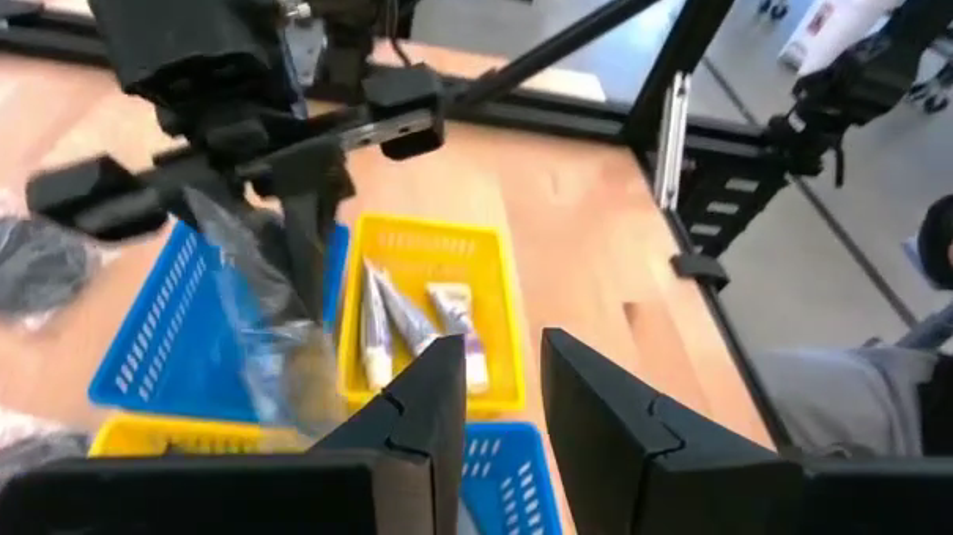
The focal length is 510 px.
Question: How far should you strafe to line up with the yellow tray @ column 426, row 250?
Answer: Left 32 mm

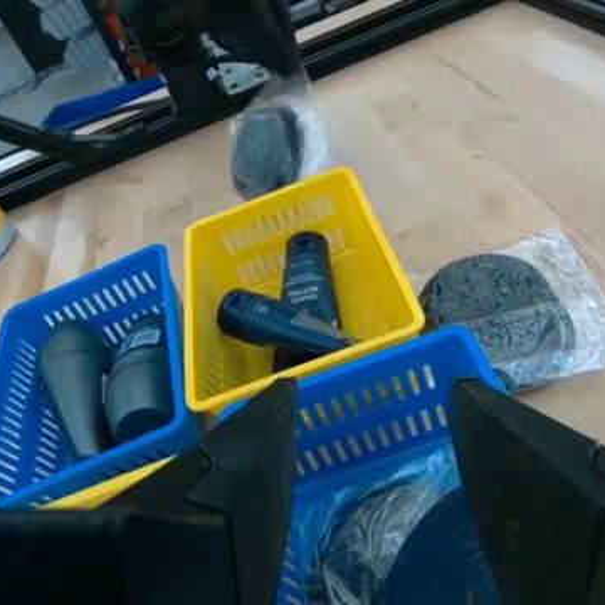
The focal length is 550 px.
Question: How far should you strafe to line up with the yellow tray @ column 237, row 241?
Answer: Left 65 mm

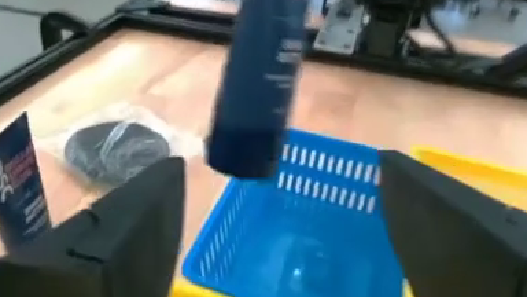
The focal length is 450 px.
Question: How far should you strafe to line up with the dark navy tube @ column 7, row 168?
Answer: Left 141 mm

